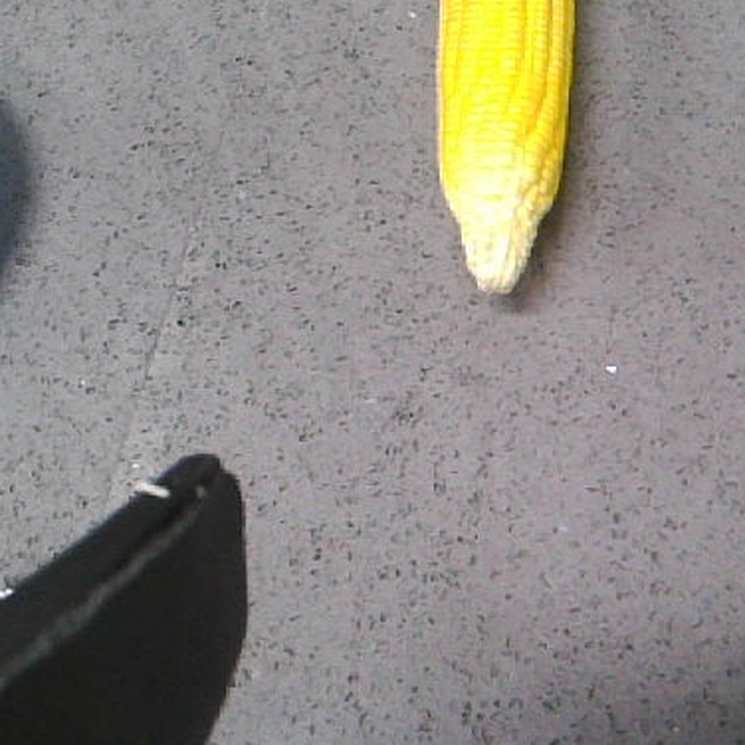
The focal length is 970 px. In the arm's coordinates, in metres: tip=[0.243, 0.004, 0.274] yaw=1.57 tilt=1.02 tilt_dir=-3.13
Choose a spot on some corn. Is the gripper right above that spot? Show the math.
Corn: pixel (508, 68)
Spot straight below the gripper: below the image
Offset right in the image ≈ -0.009 m
Offset up in the image ≈ 0.204 m
Image right, in the arm's axes = (cos(yaw), sin(yaw)) = (cos(1.57), sin(1.57)) = (0.001, 1.000)
Image up, in the arm's axes = (-sin(yaw), cos(yaw)) = (-1.000, 0.001)
Move = offset right × image right + offset up × image up = -0.009 × (0.001, 1.000) + 0.204 × (-1.000, 0.001) = (-0.204, -0.009) m
New position = tip + move = (0.243, 0.004) + (-0.204, -0.009) = (0.039, -0.005) m
Distance to move = √((-0.204)² + (-0.009)²) = 0.204 m
Lined up (within 0.02 m)? 0.204 ≥ 0.02, so no
